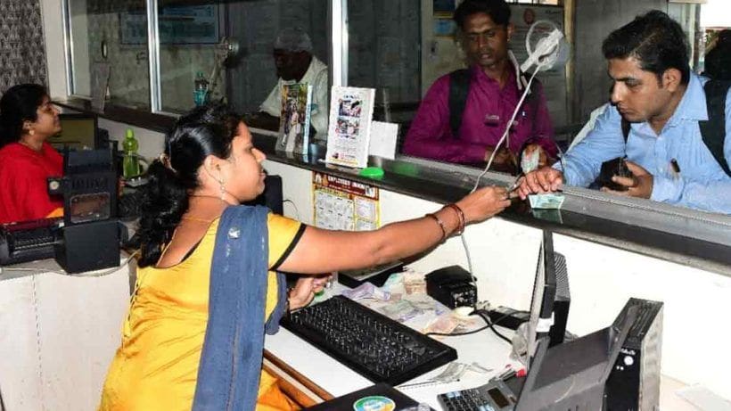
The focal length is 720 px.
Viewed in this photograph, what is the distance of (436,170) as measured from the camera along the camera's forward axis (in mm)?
2266

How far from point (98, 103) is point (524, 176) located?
10.6 feet

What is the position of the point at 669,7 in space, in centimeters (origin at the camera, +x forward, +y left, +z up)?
(253, -107, 69)

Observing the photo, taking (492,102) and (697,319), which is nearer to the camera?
(697,319)

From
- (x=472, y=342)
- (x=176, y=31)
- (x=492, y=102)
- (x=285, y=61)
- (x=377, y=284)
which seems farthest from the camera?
(x=176, y=31)

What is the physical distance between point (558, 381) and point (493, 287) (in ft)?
3.03

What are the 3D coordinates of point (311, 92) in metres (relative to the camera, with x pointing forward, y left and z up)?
(2.56, 0.19, 0.40)

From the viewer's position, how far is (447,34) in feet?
13.1

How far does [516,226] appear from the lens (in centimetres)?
183

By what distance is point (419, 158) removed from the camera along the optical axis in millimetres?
2373

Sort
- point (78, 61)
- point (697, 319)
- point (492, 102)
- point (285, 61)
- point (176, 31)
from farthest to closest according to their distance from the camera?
point (78, 61) > point (176, 31) > point (285, 61) > point (492, 102) > point (697, 319)

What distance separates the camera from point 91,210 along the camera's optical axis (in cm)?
227

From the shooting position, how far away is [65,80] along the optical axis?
4910 mm

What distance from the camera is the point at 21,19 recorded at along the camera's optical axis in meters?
4.74

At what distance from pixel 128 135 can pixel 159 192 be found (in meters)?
2.02

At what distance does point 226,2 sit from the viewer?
4.27m

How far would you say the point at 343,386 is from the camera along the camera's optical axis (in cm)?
154

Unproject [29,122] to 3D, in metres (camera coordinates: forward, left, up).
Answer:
(3.10, 1.44, 0.36)

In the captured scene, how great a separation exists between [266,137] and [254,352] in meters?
1.55

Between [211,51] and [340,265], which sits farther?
[211,51]

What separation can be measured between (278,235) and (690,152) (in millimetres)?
1015

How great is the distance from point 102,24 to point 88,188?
2.85 meters

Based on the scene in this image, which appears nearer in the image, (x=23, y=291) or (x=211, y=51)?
(x=23, y=291)
